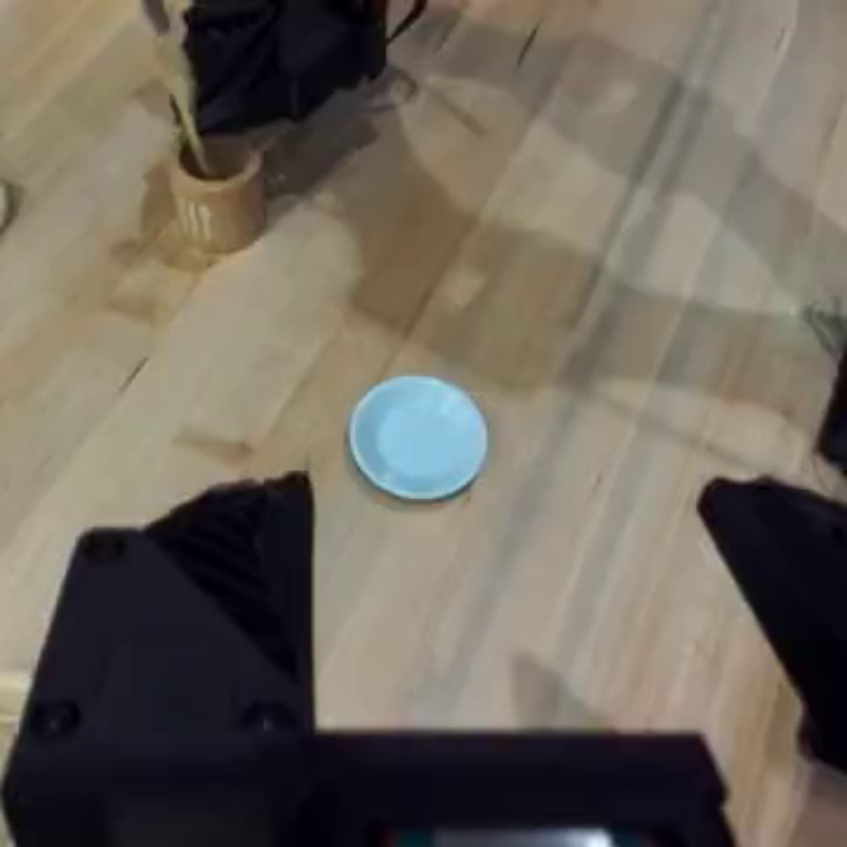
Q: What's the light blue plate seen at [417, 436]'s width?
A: 8.0 cm
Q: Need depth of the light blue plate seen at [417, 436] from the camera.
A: 49.9 cm
